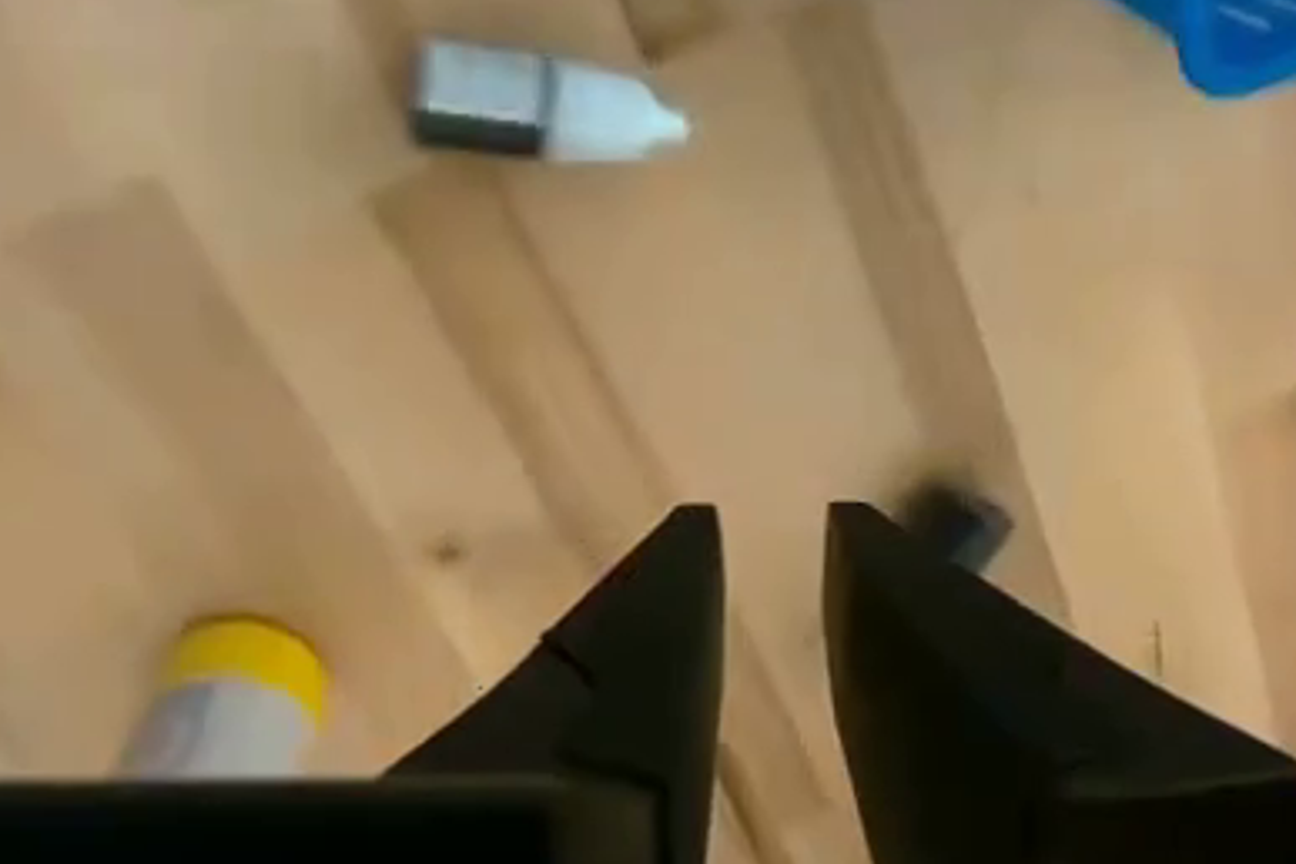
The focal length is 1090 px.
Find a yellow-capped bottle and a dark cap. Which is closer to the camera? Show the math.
Yellow-capped bottle: at (226, 691), depth ≈ 20.3 cm
Dark cap: at (956, 524), depth ≈ 24.4 cm
Comparison: 20.3 < 24.4
Answer: yellow-capped bottle
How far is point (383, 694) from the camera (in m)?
0.238
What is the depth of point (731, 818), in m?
0.268
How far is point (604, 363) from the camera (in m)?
0.220
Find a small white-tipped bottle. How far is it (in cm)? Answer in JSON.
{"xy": [547, 105], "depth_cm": 18.4}
